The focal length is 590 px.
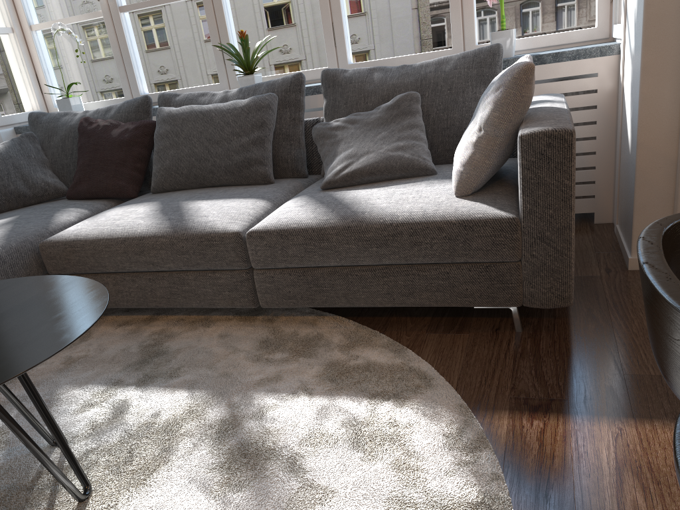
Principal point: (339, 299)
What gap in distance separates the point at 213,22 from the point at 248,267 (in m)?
1.93

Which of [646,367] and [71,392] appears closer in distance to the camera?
[646,367]

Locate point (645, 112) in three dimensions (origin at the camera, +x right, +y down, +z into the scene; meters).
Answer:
(1.08, -0.66, 2.08)

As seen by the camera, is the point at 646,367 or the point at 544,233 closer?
the point at 646,367

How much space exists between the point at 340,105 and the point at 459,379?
1.49 m

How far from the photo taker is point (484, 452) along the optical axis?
1.40 meters

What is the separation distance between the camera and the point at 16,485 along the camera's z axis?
155 cm

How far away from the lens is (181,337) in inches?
89.9

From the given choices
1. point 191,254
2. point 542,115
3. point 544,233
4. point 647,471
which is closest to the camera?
point 647,471

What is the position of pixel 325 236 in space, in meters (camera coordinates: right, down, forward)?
(-0.05, -0.22, 2.01)

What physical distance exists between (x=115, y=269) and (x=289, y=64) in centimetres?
5950

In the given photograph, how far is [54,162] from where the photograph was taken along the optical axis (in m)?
3.19

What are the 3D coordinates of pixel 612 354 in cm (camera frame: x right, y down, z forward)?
(81, 16, 175)

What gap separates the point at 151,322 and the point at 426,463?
1503 mm

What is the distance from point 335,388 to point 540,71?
1849 millimetres

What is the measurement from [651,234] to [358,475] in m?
0.90

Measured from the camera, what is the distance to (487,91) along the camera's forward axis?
6.49 feet

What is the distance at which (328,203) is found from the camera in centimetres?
218

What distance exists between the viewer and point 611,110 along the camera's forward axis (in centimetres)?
266

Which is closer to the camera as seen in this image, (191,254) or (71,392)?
(71,392)

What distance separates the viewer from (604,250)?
254cm

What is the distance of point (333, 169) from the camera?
7.91 ft

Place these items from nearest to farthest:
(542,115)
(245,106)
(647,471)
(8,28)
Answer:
(647,471), (542,115), (245,106), (8,28)
